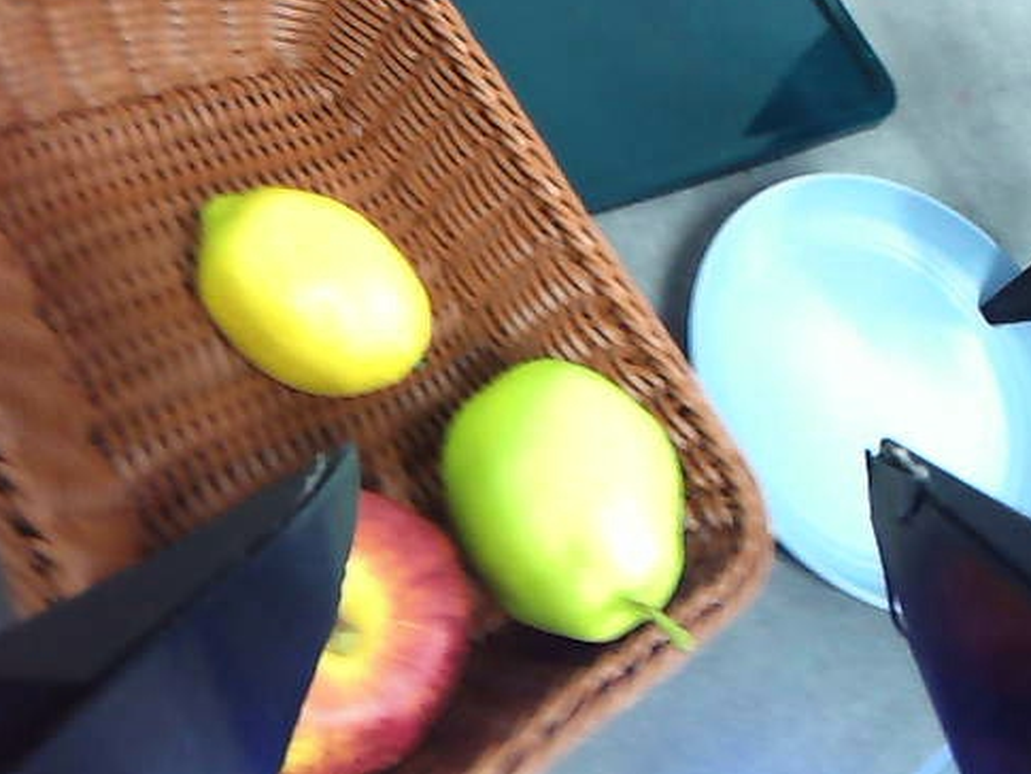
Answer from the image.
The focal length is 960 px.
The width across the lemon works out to 57 mm.
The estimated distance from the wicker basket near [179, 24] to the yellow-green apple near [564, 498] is 226 mm.
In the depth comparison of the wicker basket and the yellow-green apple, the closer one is the yellow-green apple.
